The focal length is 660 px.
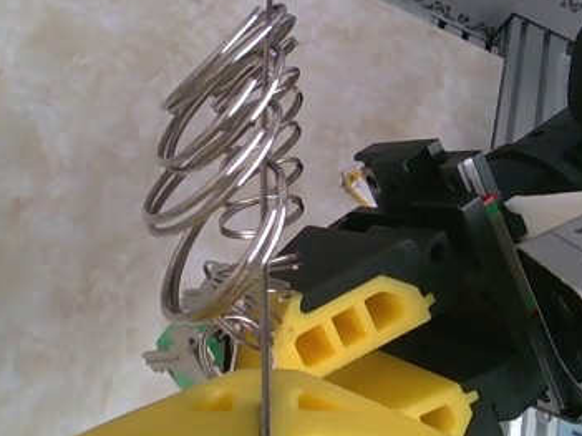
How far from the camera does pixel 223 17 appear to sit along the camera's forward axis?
61.6 cm

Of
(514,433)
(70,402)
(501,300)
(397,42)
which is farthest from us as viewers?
(397,42)

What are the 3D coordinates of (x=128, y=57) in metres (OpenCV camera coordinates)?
(-0.143, -0.142, 0.561)

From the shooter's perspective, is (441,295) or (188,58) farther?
(188,58)

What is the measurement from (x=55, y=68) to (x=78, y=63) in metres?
0.020

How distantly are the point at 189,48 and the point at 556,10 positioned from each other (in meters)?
0.426

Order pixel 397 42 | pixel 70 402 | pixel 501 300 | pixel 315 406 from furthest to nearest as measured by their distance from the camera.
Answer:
pixel 397 42, pixel 70 402, pixel 501 300, pixel 315 406

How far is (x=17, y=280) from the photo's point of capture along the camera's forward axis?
45.2 cm

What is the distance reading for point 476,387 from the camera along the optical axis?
7.98 inches

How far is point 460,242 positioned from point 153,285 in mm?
325

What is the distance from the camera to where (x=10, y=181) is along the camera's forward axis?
1.574ft

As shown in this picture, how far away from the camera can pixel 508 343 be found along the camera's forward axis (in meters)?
0.206

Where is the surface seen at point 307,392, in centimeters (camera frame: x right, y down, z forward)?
(0.2, 2.2, 8.5)

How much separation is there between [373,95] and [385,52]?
62mm

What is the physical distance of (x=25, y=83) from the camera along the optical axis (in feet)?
1.701

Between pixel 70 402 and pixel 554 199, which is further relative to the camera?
pixel 70 402

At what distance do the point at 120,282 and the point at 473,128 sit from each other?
1.245 ft

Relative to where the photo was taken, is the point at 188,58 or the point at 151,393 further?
the point at 188,58

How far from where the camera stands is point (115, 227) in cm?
49.1

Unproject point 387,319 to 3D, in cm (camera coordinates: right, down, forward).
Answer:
(2.7, 2.9, 19.1)

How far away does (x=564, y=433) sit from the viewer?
53.4cm

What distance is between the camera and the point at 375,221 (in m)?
0.232

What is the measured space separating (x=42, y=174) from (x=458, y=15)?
0.528 metres
